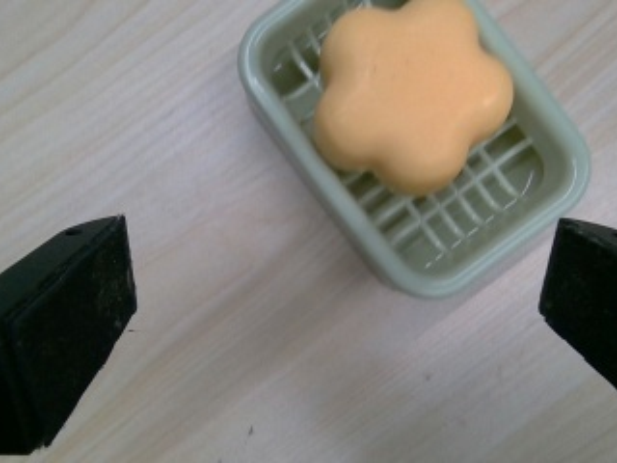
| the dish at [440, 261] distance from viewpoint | 15.7 centimeters. |
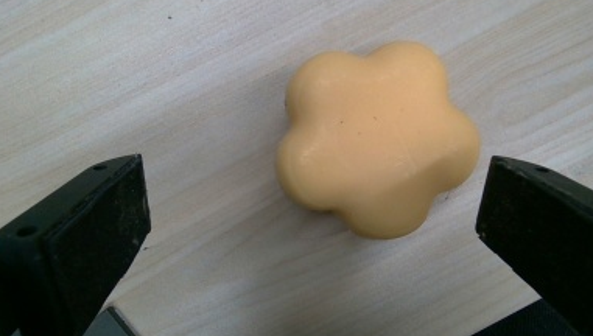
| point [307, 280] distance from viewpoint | 13.3 centimeters. |
